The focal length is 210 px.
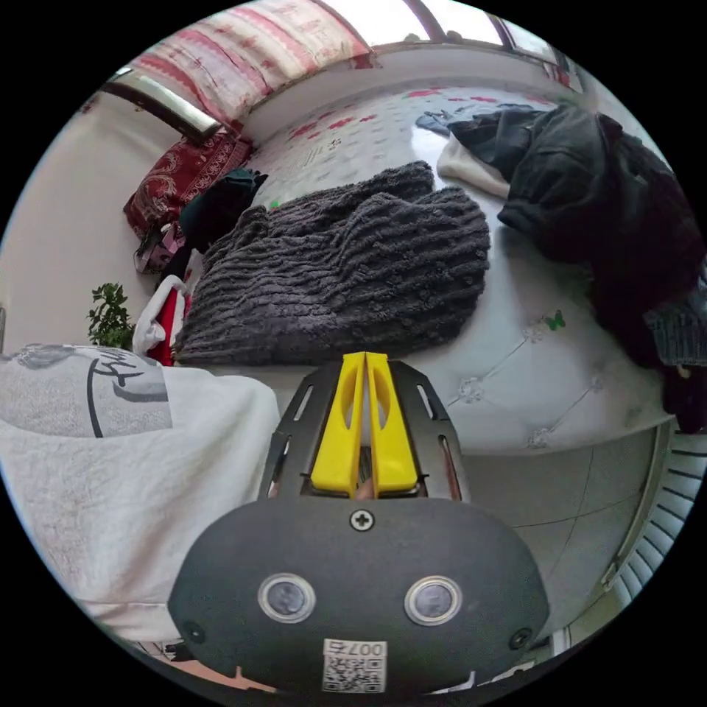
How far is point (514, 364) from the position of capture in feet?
0.756

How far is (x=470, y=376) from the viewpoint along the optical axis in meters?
0.252

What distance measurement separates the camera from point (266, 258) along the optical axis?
1.300 feet

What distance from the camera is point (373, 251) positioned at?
10.71 inches

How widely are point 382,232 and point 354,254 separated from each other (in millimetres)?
55

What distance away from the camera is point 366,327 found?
0.288m

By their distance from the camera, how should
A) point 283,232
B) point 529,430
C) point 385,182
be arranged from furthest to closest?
point 283,232 > point 385,182 > point 529,430

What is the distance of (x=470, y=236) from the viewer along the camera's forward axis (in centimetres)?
23.2

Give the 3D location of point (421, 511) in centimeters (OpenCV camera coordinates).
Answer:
(1.8, 4.0, 4.6)

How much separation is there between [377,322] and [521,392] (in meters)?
0.218

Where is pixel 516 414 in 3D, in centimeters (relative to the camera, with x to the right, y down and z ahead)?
(20.8, 6.7, 21.7)

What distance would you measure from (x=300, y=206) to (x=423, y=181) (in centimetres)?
33.6

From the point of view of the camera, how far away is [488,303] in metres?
0.257

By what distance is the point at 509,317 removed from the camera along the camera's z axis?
0.242 metres

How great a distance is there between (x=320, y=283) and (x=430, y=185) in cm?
30.3

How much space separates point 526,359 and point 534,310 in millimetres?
76

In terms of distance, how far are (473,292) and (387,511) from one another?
287 mm

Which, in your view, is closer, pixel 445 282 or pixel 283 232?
pixel 445 282

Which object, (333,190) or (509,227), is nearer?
(509,227)

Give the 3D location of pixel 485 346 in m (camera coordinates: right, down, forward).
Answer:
(0.176, -0.022, 0.250)

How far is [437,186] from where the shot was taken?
32.8cm

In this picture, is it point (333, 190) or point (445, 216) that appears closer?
point (445, 216)

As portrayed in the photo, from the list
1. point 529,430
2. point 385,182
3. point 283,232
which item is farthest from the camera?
point 283,232
